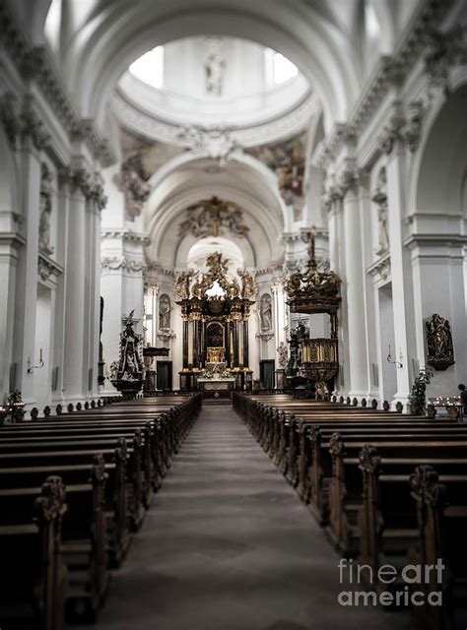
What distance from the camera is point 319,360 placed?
1427 centimetres

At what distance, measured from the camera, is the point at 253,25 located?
14875 mm

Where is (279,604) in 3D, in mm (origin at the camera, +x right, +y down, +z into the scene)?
(242, 1535, 2838)

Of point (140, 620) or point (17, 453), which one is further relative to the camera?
point (17, 453)

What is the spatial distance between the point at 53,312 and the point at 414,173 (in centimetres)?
840

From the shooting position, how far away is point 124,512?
12.3ft

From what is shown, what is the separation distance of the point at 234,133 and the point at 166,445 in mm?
19407

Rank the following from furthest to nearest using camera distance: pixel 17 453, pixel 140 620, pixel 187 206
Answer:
pixel 187 206
pixel 17 453
pixel 140 620

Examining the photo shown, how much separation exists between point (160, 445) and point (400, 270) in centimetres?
620

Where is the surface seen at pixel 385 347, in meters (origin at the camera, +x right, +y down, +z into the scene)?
(3.56, 0.77, 12.55)

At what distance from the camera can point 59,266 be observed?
491 inches

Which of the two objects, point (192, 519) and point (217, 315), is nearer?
point (192, 519)

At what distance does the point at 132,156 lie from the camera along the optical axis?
23203 millimetres

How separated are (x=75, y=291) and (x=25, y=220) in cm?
332

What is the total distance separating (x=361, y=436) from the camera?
4.47m

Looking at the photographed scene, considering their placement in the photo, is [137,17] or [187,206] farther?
[187,206]

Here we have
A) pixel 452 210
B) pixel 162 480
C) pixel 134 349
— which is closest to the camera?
pixel 162 480

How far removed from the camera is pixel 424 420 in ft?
21.1

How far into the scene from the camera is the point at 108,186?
23.2 m

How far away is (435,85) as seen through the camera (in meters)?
9.00

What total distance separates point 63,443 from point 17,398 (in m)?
5.31

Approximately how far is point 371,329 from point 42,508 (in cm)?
1169

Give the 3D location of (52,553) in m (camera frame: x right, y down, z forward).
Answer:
(-0.74, 0.98, 2.20)
